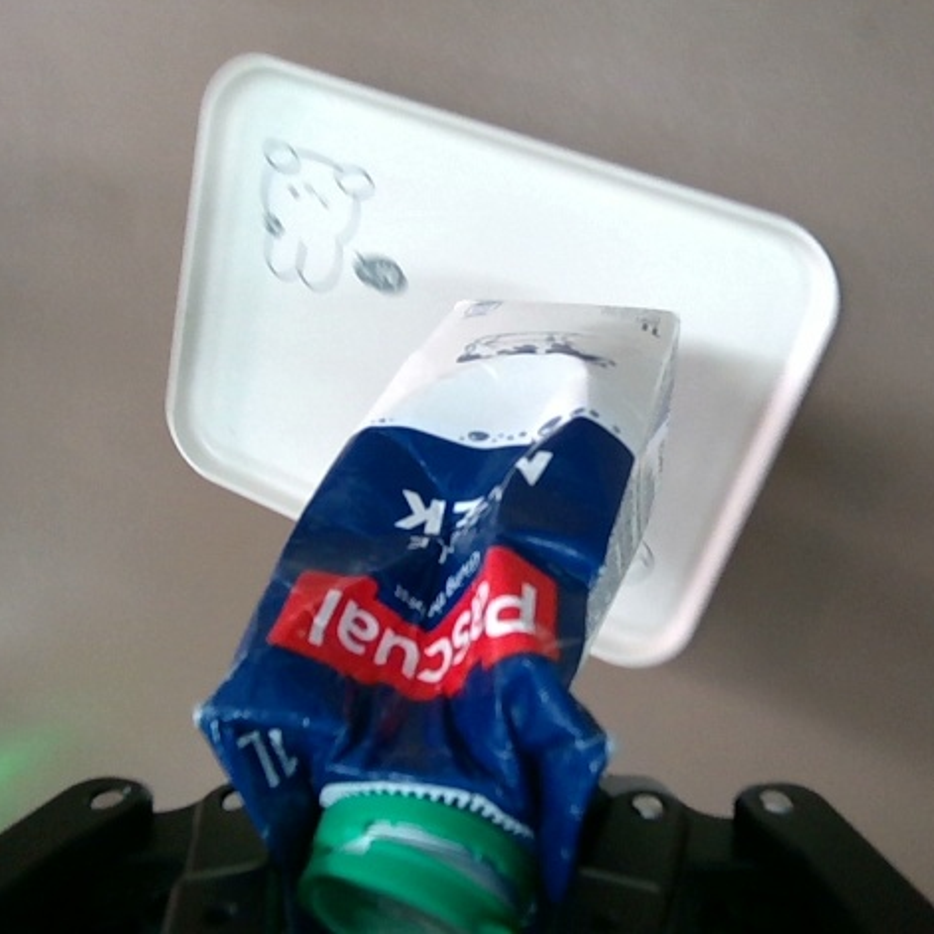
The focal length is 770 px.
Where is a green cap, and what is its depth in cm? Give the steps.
Pixel: (399, 863)
Edges: (308, 863), (532, 863)
Size in the image = 532 - 308 = 224 px
True size ~ 2.8 cm
Depth = focal length * true size / size in the image = 770 * 2.8 / 224 = 9.6 cm
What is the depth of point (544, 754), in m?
0.102
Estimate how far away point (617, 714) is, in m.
0.409
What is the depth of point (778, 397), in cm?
33.5
